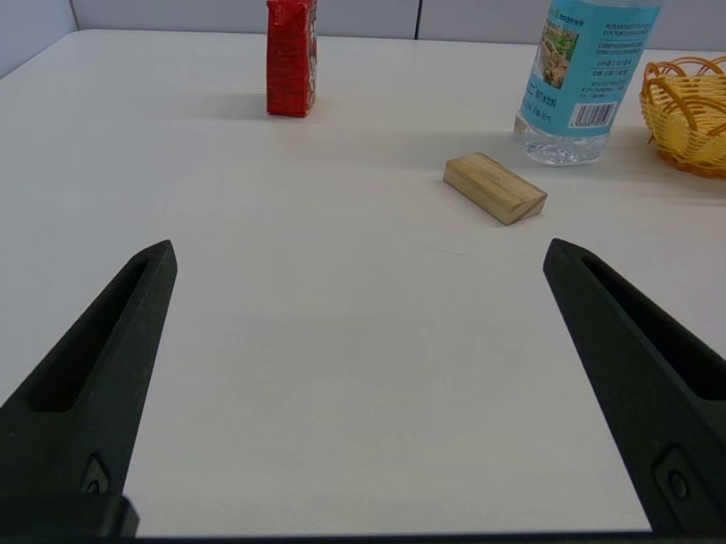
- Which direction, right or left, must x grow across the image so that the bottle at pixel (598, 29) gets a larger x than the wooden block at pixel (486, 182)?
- Right.
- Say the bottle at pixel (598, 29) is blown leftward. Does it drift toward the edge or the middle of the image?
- The middle.
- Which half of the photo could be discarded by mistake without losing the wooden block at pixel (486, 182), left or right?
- Left.
